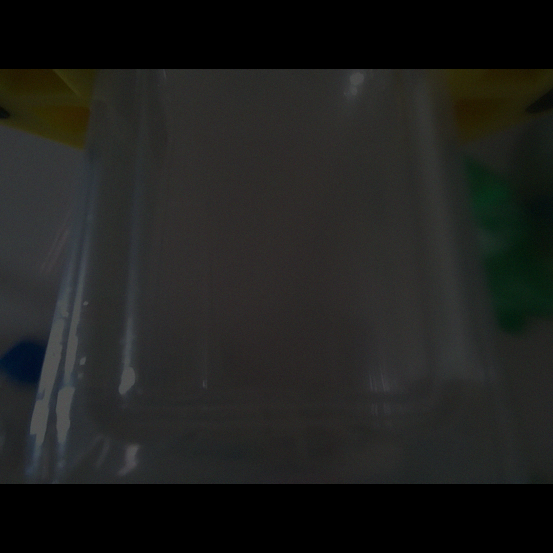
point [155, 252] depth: 9.6 in.
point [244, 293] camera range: 10.1 in.
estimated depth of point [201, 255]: 9.8 in.
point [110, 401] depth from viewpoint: 9.6 in.
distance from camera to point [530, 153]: 10.2 in.
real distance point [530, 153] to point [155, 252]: 11.6 in.
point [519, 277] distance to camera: 9.0 in.
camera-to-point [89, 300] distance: 9.7 in.
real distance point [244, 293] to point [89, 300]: 4.5 in.
